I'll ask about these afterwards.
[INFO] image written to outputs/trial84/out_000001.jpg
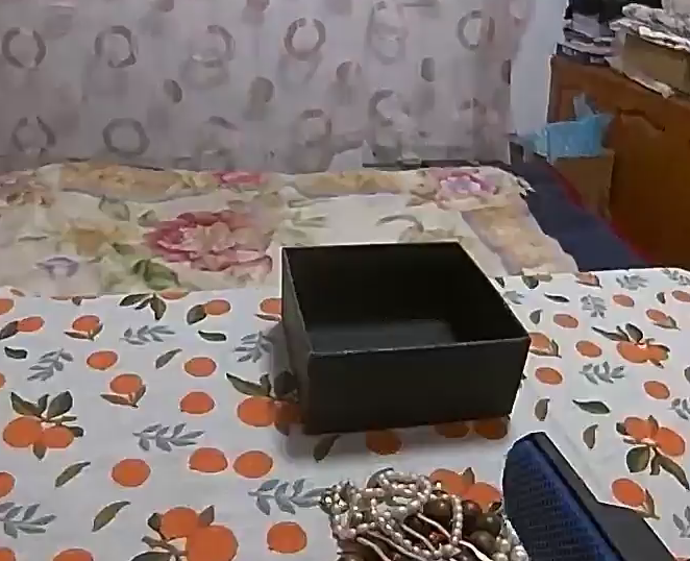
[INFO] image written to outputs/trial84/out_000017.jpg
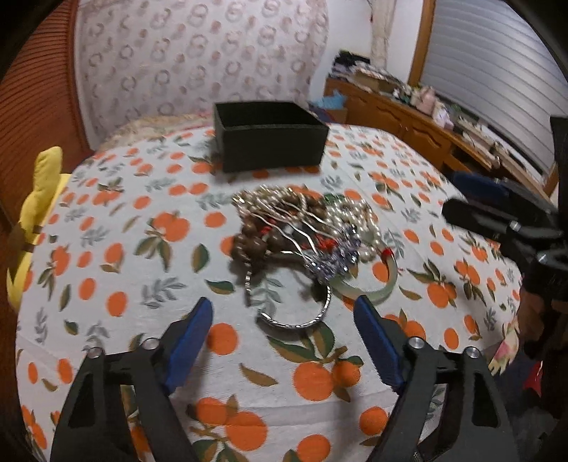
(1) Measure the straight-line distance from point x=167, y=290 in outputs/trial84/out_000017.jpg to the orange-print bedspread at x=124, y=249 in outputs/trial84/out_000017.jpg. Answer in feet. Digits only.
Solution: 0.2
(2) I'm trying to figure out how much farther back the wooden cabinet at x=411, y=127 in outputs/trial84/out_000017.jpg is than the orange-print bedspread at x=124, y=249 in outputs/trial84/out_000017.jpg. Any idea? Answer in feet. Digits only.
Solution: 3.3
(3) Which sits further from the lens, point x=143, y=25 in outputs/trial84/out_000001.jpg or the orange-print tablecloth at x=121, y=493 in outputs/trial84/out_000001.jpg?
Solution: point x=143, y=25 in outputs/trial84/out_000001.jpg
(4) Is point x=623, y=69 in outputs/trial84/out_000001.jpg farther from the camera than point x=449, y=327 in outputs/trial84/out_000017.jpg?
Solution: yes
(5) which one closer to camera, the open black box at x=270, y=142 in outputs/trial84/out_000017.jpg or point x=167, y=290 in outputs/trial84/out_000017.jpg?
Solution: point x=167, y=290 in outputs/trial84/out_000017.jpg
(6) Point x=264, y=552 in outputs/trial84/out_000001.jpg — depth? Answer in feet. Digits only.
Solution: 0.9
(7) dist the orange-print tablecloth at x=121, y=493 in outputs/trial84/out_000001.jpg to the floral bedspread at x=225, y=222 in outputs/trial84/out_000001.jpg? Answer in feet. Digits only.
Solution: 3.4
